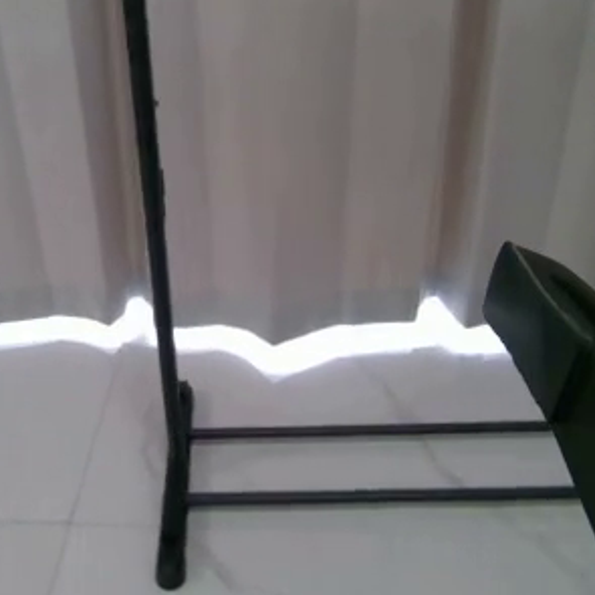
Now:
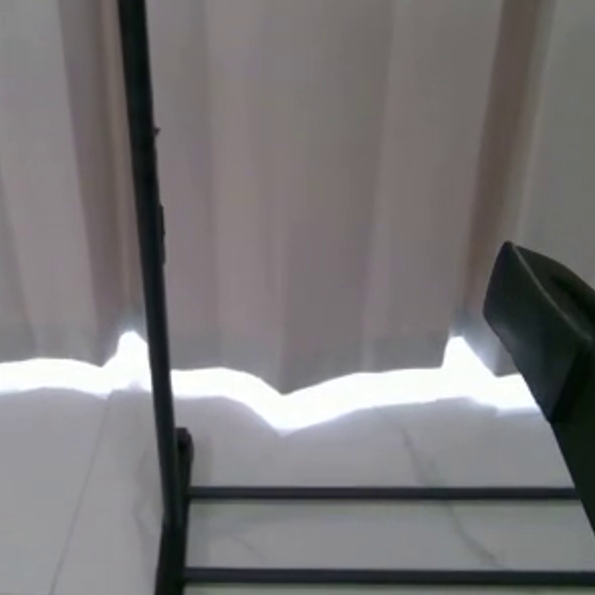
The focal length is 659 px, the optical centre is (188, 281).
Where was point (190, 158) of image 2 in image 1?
[187, 134]
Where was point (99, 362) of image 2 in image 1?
[108, 321]
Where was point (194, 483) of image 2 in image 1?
[195, 425]
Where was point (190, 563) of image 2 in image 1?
[193, 490]
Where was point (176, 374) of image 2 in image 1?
[178, 331]
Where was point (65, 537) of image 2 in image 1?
[81, 472]
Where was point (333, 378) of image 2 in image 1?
[317, 330]
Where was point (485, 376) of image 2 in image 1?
[455, 327]
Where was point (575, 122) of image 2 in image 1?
[529, 94]
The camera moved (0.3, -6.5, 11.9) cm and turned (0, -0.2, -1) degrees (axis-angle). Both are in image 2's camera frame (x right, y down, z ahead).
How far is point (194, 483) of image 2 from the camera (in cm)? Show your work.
Match in image 1: (195, 425)
Lens distortion: small
With the camera's turn undone = (195, 425) rotated by (0, 0.2, 1) degrees = (195, 425)
Shift in y = 425 - 483 = -58 px
Pixels from centre = 425 - 281 = 144 px
Depth = (focal length × move down - pixels from centre × move ahead) / shift = (659 × (-6.5) - 144 × 11.9) / (-58) = (-4283.5 - 1713.6) / (-58) = -5997.1 / (-58) = 103.4 cm
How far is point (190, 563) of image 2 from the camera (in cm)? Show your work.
Match in image 1: (193, 490)
Lens distortion: small
With the camera's turn undone = (193, 490) rotated by (0, 0.2, 1) degrees = (192, 490)
Shift in y = 490 - 563 = -73 px
Pixels from centre = 490 - 281 = 209 px
Depth = (focal length × move down - pixels from centre × move ahead) / shift = (659 × (-6.5) - 209 × 11.9) / (-73) = (-4283.5 - 2487.1) / (-73) = -6770.6 / (-73) = 92.7 cm
